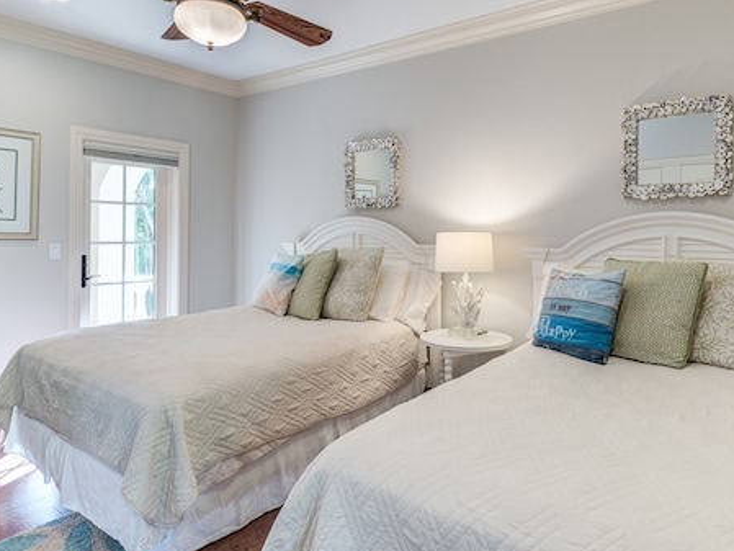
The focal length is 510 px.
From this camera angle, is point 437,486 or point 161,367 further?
point 161,367

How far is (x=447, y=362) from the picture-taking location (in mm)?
2957

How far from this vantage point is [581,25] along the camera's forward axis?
9.23ft

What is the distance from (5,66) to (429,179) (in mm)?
2927

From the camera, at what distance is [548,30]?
2.93 metres

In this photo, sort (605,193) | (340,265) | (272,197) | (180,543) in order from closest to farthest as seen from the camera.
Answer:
(180,543)
(605,193)
(340,265)
(272,197)

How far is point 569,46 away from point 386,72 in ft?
4.41

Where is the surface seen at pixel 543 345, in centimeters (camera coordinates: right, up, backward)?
(82, -32, -233)

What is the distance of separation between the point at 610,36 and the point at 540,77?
43cm

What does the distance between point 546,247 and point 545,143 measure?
25.2 inches

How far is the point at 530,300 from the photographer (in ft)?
10.2

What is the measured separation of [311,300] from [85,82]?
238cm

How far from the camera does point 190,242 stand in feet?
14.6

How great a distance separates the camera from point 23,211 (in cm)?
349

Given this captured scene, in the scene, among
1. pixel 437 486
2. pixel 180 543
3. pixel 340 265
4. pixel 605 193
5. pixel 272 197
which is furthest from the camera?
pixel 272 197

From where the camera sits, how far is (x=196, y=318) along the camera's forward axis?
3.20 meters

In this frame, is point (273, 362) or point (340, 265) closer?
point (273, 362)

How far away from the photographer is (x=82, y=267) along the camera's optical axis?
12.5ft

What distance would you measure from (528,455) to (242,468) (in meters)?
1.46

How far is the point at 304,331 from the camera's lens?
9.40 feet

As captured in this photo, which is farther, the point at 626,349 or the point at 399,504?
the point at 626,349

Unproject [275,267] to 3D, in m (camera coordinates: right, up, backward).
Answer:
(-0.63, 0.07, -3.56)

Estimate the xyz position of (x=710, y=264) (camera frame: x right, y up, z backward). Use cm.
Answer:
(164, 6, -236)
